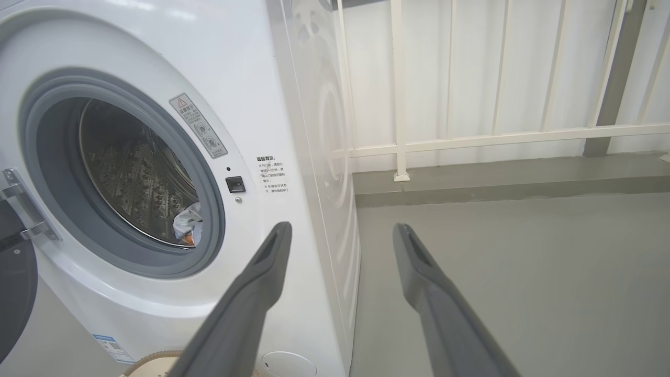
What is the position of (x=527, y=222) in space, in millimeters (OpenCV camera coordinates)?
(611, 114, 797)

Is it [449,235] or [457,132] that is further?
[457,132]

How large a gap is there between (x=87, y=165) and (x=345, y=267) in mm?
504

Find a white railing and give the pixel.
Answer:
(479, 141)

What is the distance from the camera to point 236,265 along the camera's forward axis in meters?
0.382

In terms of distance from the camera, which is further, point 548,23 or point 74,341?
point 548,23

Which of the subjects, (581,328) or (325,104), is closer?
(325,104)

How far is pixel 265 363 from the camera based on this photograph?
452mm

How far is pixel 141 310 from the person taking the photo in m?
0.442

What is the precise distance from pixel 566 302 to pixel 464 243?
0.268 meters

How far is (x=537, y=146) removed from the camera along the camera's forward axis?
996 millimetres

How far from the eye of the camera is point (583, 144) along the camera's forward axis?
0.967 metres

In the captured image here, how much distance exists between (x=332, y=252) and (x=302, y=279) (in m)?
0.073

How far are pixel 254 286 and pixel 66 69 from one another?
0.393m

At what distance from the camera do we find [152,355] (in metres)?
0.454

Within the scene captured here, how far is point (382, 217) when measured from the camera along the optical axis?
37.43 inches

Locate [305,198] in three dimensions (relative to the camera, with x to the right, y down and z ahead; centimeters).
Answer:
(-3.3, 1.3, 29.4)

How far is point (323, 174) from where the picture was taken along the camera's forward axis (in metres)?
0.362
